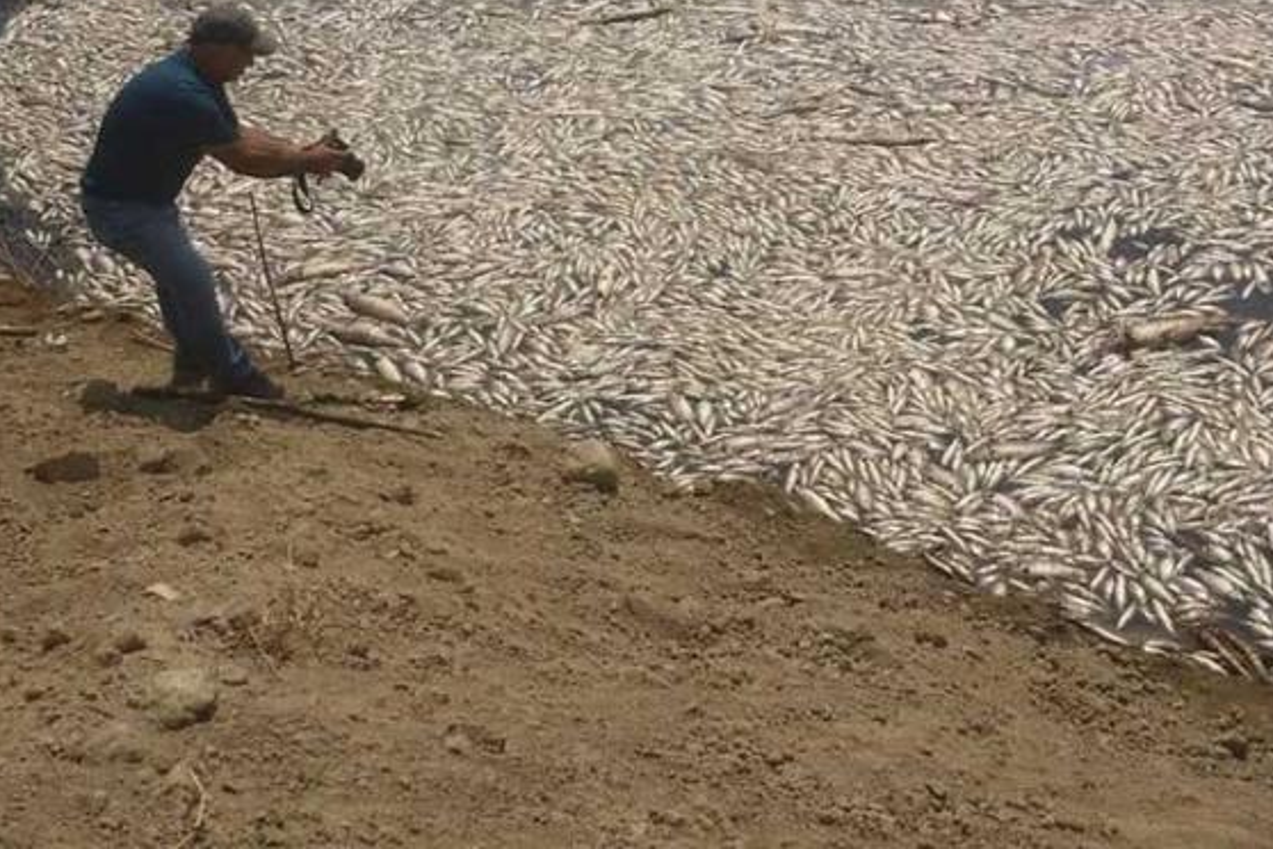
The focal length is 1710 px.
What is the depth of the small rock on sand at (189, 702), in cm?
541.4
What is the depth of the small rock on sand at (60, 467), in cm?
729.1
